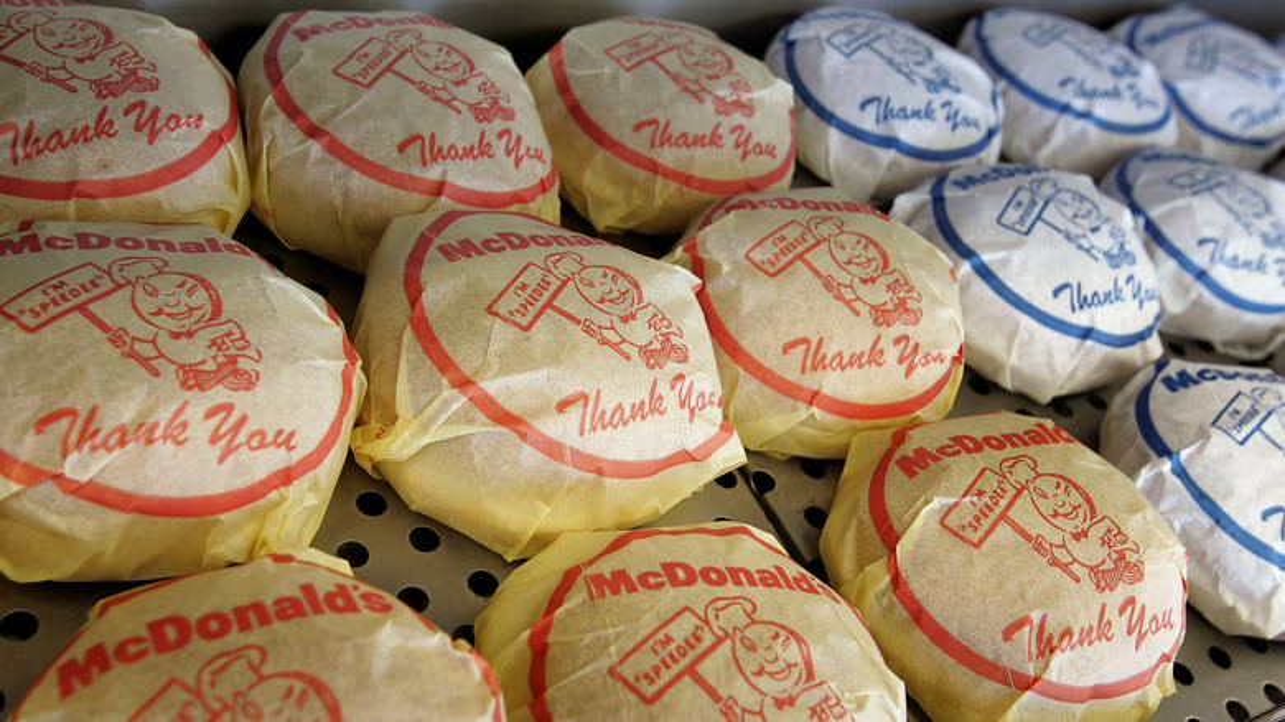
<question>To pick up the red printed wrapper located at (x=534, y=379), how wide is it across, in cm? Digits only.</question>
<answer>10.0</answer>
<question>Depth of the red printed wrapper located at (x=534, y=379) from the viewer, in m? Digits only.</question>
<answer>0.308</answer>
